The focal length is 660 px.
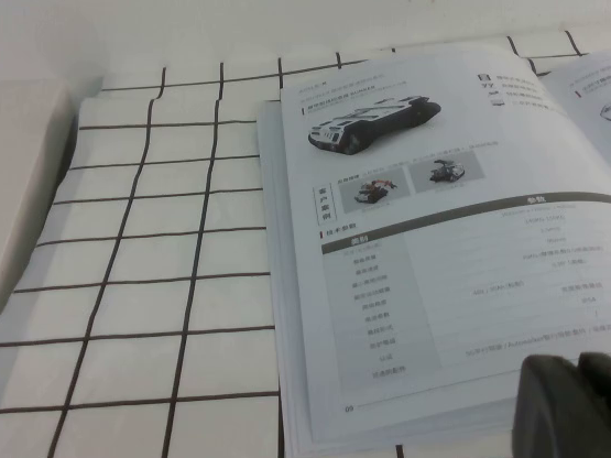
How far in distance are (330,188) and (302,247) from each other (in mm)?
53

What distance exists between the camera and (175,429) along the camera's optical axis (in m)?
0.281

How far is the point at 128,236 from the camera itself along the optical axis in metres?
0.382

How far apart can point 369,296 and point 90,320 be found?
0.139 m

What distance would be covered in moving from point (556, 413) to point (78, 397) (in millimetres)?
254

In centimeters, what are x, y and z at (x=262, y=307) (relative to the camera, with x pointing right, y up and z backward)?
(-2.1, -3.9, -32.9)

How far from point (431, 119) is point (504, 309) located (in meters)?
0.163

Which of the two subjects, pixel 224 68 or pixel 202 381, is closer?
pixel 202 381

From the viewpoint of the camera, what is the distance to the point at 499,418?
275 mm

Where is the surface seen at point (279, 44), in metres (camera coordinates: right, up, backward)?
(-0.021, 0.149, -0.540)

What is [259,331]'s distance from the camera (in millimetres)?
318

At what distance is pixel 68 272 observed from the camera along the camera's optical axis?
0.363 meters

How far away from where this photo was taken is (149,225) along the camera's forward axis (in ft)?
1.273

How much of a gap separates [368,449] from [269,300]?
0.094m

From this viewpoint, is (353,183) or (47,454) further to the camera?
(353,183)

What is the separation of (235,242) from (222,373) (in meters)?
0.090

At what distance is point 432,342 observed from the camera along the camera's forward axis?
296 millimetres

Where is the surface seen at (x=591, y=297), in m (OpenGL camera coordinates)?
(0.129, -0.031, -0.300)

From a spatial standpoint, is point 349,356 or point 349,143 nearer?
point 349,356

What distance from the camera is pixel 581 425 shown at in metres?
0.086

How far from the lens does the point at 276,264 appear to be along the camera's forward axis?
351 millimetres
